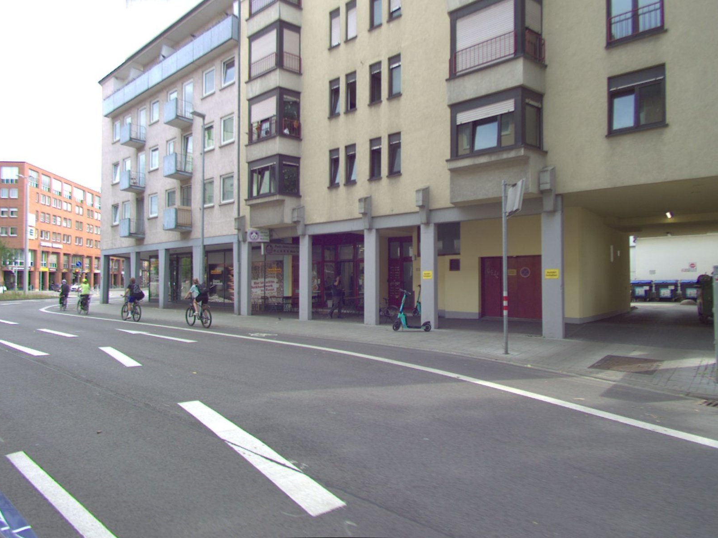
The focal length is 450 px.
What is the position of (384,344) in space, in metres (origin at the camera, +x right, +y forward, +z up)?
(0.66, 11.82, -1.95)

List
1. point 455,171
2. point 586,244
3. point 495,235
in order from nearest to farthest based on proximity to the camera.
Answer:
point 455,171 < point 586,244 < point 495,235

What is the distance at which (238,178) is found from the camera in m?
20.6

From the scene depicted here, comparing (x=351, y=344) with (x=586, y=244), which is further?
(x=586, y=244)

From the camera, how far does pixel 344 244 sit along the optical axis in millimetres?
21194

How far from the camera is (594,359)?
9.36 meters

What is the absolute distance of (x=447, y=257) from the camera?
16.8 meters

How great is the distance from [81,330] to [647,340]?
56.3 ft

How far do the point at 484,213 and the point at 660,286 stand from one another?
23.8 m

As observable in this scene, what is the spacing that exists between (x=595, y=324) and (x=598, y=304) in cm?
123

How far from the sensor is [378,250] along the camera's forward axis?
15704mm

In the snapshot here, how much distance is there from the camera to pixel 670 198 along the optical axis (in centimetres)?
1253

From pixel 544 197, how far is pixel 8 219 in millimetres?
92158

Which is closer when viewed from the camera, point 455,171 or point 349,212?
point 455,171

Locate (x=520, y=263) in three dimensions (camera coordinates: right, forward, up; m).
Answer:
(5.38, 15.24, 0.17)

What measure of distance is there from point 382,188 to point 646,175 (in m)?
7.58

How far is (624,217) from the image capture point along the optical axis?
16.1 m

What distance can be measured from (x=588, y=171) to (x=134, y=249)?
2573 centimetres

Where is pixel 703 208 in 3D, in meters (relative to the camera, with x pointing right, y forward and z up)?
(10.53, 14.19, 1.80)

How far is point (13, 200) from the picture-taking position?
250ft

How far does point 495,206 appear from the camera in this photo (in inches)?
511

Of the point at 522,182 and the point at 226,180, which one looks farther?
the point at 226,180

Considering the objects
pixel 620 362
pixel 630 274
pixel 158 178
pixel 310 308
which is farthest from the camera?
pixel 158 178
